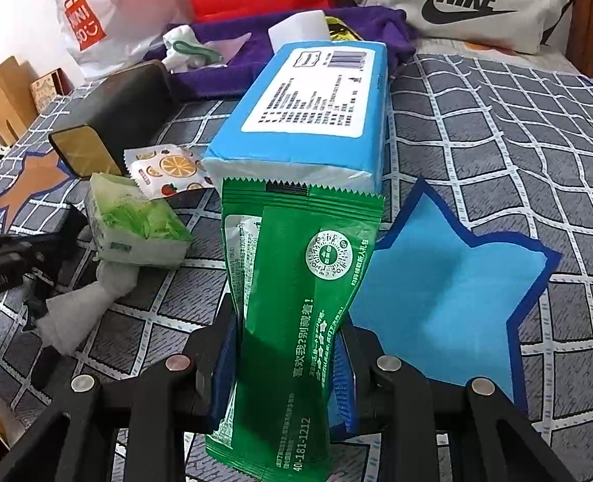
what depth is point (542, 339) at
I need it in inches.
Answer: 4.6 in.
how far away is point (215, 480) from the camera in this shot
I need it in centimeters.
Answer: 10.8 cm.
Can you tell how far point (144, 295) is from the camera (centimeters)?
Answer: 17.3 cm.
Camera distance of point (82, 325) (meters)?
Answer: 0.160 m.
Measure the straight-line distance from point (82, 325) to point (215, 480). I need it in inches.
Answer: 4.8 in.
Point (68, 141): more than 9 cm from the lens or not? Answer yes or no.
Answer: Yes.
